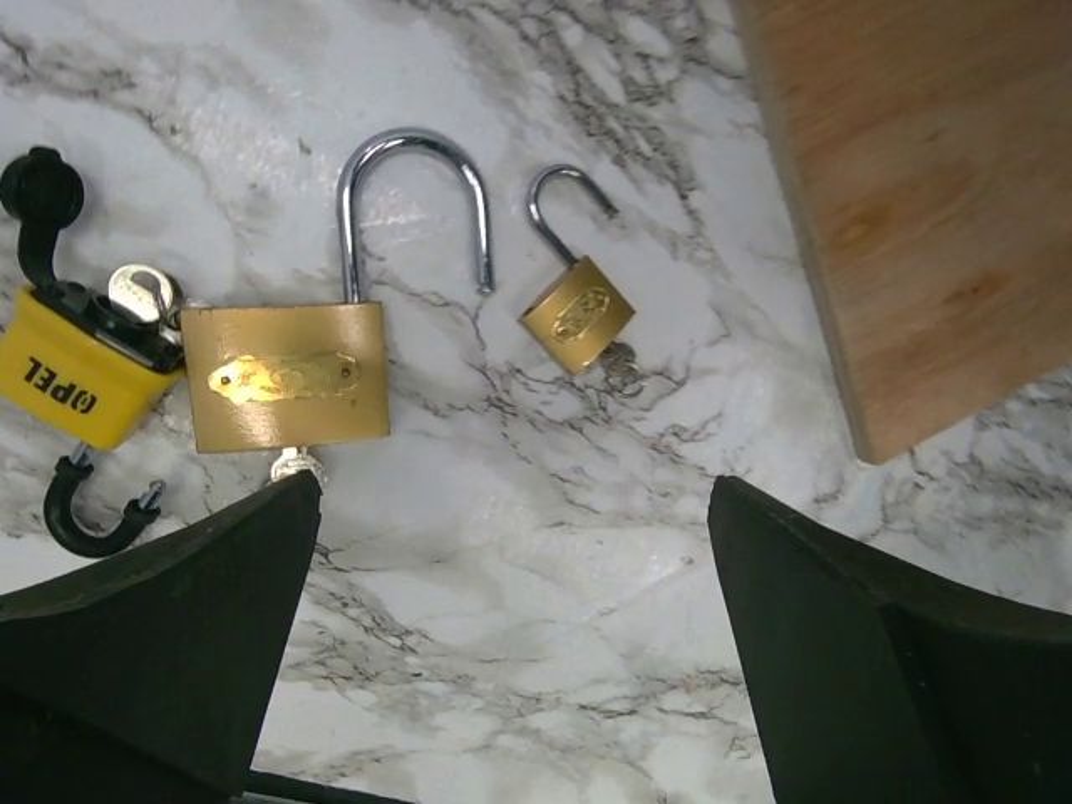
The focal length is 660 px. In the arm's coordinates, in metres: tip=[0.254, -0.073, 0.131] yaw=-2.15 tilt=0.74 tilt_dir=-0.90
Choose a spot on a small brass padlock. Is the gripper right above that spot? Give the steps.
Small brass padlock: at (578, 317)
Going straight down, the gripper lands at: (444, 406)
Error right in the picture ≈ 0.051 m
Error up in the picture ≈ 0.035 m
Picture right, in the arm's axes = (cos(yaw), sin(yaw)) = (cos(-2.15), sin(-2.15)) = (-0.547, -0.837)
Picture up, in the arm's axes = (-sin(yaw), cos(yaw)) = (0.837, -0.547)
Move = error right × picture right + error up × picture up = 0.051 × (-0.547, -0.837) + 0.035 × (0.837, -0.547) = (0.001, -0.062) m
Target = tip + move = (0.254, -0.073) + (0.001, -0.062) = (0.255, -0.135) m
Length of the move = √(0.001² + (-0.062)²) = 0.062 m
Lined up (within 0.02 m)? 0.062 ≥ 0.02, so no
